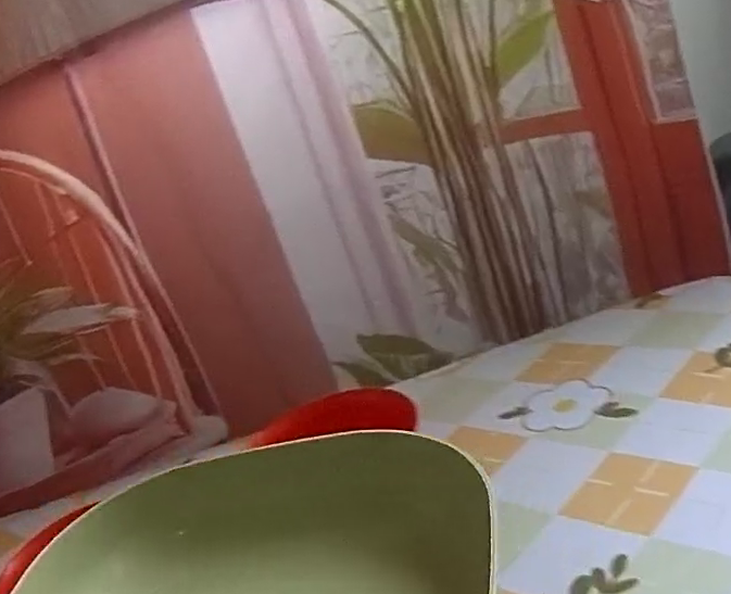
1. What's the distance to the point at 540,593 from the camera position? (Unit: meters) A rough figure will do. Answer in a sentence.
Measured from the camera, the point at 540,593 is 0.36m away.
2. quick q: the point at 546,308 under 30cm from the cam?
no
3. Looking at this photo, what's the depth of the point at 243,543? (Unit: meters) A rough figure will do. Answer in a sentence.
The camera is separated from the point at 243,543 by 0.21m.
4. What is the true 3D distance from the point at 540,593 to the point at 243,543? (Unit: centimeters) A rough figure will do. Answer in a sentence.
The Euclidean distance from the point at 540,593 to the point at 243,543 measures 20cm.
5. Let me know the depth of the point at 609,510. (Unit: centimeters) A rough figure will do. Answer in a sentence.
The point at 609,510 sits 39cm from the camera.
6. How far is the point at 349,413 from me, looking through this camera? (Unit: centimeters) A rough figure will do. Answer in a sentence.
The camera sees the point at 349,413 at a depth of 50cm.
